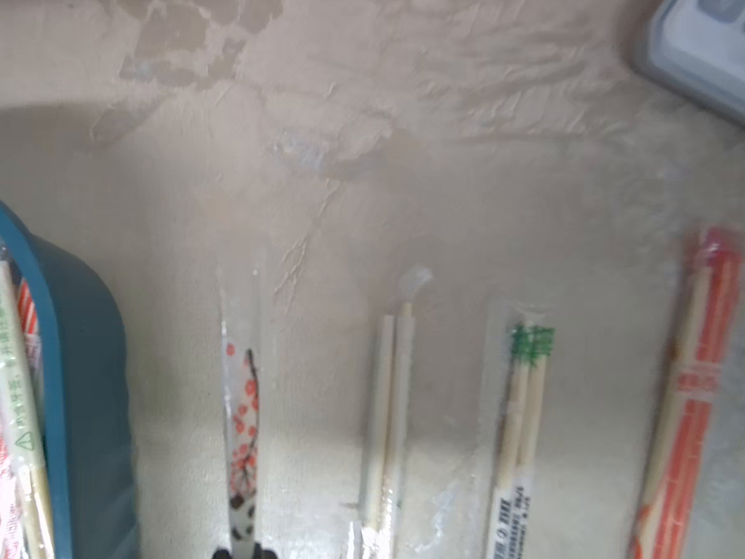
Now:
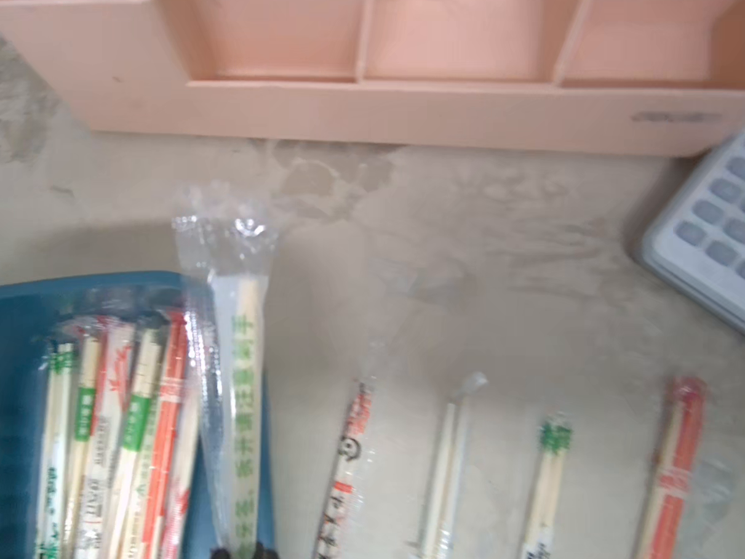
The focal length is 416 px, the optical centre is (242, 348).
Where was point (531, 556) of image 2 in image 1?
[505, 505]
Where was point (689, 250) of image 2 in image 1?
[719, 32]
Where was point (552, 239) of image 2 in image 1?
[514, 59]
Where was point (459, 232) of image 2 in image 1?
[383, 70]
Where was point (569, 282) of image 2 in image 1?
[541, 119]
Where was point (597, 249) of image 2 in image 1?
[580, 62]
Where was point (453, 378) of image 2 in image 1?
[388, 280]
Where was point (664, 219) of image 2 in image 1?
out of view
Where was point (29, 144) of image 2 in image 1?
out of view
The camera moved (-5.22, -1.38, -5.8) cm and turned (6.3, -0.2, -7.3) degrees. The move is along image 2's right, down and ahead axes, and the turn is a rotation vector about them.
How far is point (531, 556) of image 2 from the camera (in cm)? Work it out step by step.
In image 1: (505, 505)
Lens distortion: small, but non-square pixels can throw off triangulation
Estimated depth ≈ 19.8 cm
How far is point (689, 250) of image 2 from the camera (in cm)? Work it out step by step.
In image 1: (719, 32)
Lens distortion: small, but non-square pixels can throw off triangulation
Estimated depth ≈ 18.8 cm
